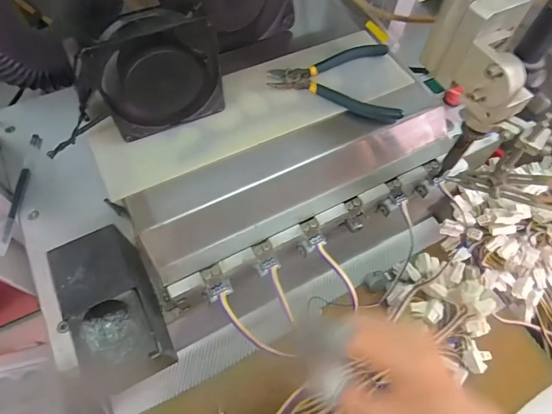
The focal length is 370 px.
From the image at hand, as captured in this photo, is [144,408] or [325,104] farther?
[144,408]

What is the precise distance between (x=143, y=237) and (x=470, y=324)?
1.157 feet

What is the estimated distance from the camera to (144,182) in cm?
29.5

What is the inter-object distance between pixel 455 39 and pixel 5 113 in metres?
0.484

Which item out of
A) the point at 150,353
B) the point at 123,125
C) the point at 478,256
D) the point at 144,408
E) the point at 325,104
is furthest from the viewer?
the point at 478,256

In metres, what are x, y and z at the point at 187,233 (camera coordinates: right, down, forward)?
(-0.097, 0.030, 0.408)

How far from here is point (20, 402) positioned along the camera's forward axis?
375mm

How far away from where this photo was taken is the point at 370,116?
13.43 inches

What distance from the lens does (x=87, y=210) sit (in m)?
0.401

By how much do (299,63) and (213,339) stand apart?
318 mm

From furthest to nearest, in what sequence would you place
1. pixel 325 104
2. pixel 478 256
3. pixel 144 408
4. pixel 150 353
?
pixel 478 256 > pixel 144 408 > pixel 325 104 > pixel 150 353

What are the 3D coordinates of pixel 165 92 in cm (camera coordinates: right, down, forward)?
(-8.9, -9.2, 29.8)

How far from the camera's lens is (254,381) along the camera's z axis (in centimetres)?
41.8

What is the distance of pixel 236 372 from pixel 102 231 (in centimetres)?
23.0

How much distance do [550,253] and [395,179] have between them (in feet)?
0.702

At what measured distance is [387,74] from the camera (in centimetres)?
37.1

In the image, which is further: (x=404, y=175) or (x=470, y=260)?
(x=470, y=260)

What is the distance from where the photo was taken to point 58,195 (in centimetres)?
39.5

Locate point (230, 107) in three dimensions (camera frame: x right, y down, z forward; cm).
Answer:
(-4.2, -9.1, 33.8)

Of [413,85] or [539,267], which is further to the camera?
[539,267]

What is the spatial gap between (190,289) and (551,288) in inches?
16.28

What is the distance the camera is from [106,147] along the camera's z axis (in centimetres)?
30.6

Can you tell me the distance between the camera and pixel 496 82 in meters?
0.227
